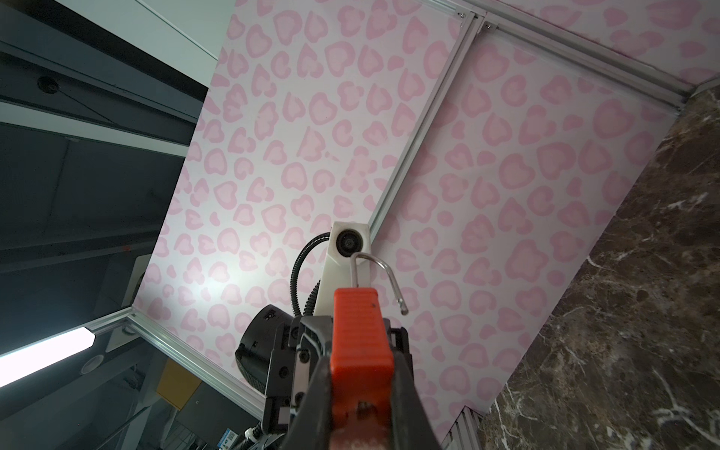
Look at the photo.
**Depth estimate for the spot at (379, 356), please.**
approx. 82 mm

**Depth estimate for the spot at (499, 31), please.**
approx. 519 mm

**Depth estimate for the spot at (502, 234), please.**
approx. 566 mm

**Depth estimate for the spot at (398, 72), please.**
approx. 577 mm

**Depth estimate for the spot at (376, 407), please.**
approx. 81 mm

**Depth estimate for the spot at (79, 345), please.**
approx. 582 mm

